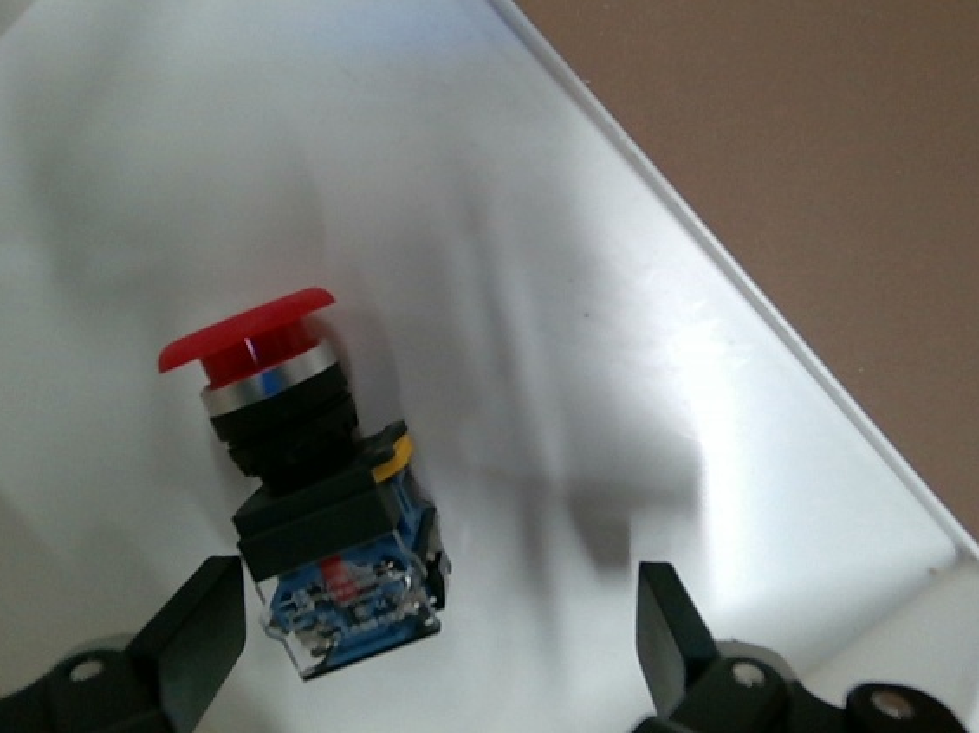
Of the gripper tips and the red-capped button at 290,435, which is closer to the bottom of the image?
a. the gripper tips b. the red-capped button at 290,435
a. the gripper tips
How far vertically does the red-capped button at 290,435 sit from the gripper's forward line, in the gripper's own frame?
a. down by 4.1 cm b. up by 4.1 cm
b. up by 4.1 cm
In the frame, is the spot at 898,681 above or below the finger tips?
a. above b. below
b. below
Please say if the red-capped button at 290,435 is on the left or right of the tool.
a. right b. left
b. left
